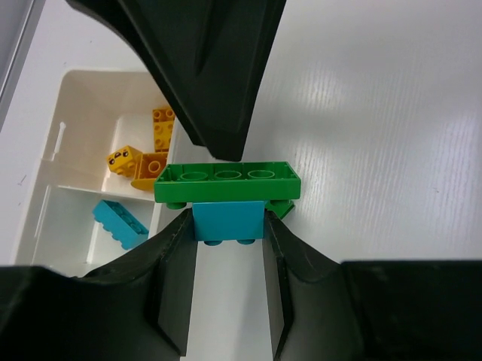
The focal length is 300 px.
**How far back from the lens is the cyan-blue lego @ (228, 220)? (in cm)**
13.2 centimeters

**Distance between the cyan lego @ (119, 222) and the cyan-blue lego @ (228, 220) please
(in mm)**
229 millimeters

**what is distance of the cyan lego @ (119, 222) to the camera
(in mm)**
319 millimeters

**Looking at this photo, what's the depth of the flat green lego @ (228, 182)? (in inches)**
5.0 inches

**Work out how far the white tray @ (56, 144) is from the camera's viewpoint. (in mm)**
303 millimeters

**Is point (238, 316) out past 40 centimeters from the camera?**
no

